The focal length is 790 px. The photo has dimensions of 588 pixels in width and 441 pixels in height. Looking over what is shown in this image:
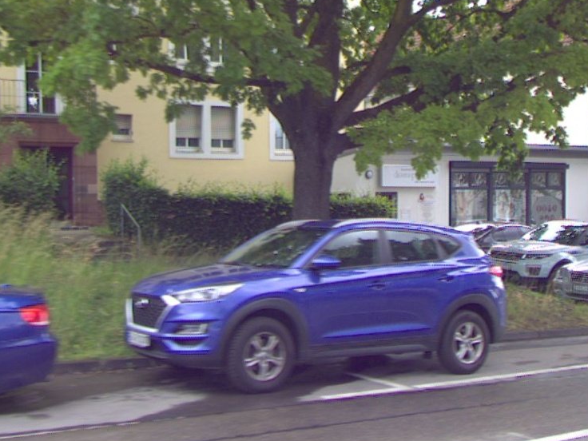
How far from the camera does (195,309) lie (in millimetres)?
7162

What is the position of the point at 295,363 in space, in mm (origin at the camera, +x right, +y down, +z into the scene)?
(5, 1529, 8783)

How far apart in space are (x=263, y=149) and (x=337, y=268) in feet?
65.6

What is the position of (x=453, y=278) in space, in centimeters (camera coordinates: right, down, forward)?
(175, 62, 878)

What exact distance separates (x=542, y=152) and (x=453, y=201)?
4.52 metres

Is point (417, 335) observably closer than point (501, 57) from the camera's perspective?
Yes

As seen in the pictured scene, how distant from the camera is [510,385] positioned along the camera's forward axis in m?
7.87

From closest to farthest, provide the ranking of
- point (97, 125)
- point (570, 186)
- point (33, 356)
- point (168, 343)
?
point (33, 356) → point (168, 343) → point (97, 125) → point (570, 186)

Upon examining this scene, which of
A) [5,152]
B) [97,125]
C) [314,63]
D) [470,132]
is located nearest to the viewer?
[97,125]

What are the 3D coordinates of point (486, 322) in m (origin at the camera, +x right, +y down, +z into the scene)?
(2.18, 1.12, 9.10)

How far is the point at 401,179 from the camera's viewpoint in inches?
1068

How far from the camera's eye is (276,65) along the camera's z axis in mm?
11727

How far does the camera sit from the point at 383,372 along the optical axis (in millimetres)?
8376

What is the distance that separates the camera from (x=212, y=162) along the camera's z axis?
26.6 m

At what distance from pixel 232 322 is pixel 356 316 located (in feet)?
4.71

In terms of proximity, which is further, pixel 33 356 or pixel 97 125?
pixel 97 125

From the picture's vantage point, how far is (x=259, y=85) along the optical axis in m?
17.1

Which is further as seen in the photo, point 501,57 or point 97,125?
point 501,57

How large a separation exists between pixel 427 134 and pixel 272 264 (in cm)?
723

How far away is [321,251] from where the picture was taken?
7.91m

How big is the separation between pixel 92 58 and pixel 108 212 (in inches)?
485

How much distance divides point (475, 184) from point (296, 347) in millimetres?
22562

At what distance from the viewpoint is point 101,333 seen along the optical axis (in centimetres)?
927
